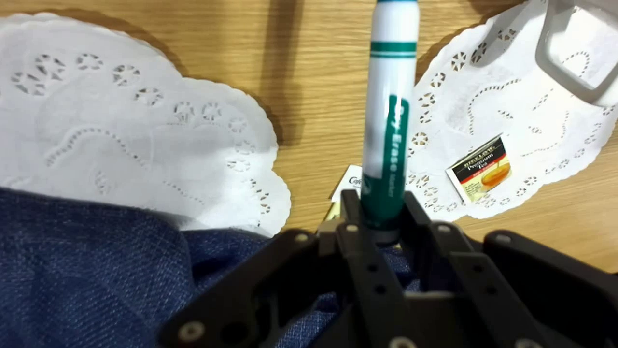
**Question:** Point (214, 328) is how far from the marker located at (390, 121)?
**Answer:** 9.2 centimetres.

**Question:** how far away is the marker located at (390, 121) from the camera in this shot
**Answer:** 13.4 centimetres.

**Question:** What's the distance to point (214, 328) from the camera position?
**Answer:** 8.2 centimetres.

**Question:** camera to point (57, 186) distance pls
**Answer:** 21.4 centimetres.

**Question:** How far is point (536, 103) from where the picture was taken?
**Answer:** 28.0 centimetres.

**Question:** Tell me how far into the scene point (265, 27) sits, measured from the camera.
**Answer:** 18.8 centimetres.

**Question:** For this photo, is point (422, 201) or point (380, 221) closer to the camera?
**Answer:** Point (380, 221).

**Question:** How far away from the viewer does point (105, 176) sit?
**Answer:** 21.8 centimetres.

